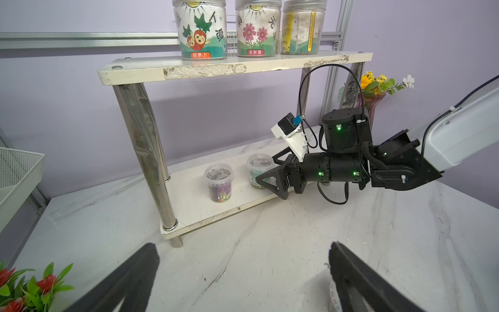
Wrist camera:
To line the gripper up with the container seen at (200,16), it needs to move 6.6 cm to the left.
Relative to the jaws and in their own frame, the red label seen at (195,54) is 8.1 cm to the left, 9.3 cm up and 25.6 cm forward.
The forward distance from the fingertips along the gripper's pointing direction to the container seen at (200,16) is 25.2 cm.
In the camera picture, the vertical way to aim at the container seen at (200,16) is up.
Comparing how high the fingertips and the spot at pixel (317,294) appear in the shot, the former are higher.
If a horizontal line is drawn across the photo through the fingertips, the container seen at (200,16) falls above it.
